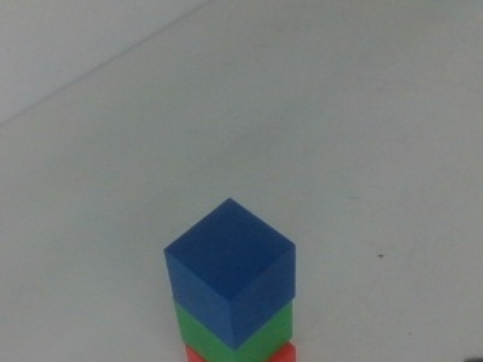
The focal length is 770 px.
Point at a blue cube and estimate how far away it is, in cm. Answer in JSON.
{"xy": [230, 260], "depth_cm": 40.7}
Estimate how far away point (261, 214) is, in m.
0.639
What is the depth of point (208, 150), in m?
0.696
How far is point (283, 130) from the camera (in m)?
0.701
